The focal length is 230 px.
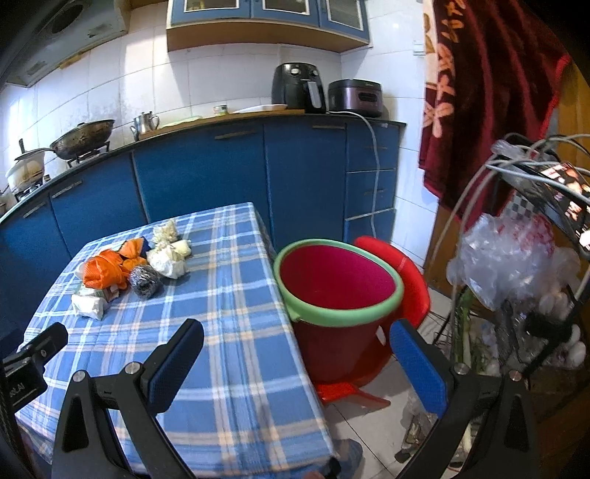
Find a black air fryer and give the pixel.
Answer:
[297,88]

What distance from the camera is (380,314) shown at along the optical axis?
12.50 inches

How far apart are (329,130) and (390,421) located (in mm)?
1113

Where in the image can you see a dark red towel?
(483,92)

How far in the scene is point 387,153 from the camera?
104.0 centimetres

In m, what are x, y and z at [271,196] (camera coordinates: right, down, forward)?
(-0.093, -0.232, 0.866)

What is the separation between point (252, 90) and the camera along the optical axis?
3.347 ft

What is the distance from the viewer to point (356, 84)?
32.67 inches

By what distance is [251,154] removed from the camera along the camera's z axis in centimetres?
74.6

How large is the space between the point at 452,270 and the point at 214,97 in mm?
1315

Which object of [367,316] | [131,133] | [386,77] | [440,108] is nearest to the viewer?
[367,316]

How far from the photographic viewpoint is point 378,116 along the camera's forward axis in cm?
95.6

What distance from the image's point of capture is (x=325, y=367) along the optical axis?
1.362 feet

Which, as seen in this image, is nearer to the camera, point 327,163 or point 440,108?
point 440,108

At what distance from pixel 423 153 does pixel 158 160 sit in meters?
1.060

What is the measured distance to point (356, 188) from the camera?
1.048 metres

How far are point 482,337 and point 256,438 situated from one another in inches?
24.22

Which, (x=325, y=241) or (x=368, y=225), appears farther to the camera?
(x=368, y=225)

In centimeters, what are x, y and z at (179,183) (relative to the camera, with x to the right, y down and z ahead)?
(-39.6, -24.5, 67.0)
